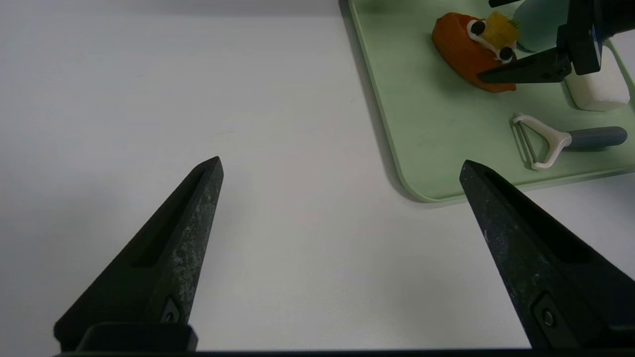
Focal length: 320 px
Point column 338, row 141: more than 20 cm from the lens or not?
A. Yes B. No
A
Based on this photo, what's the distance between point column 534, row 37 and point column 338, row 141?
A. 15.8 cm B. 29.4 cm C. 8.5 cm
B
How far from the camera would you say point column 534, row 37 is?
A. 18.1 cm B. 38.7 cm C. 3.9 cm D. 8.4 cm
B
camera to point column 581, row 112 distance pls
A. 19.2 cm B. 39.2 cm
B
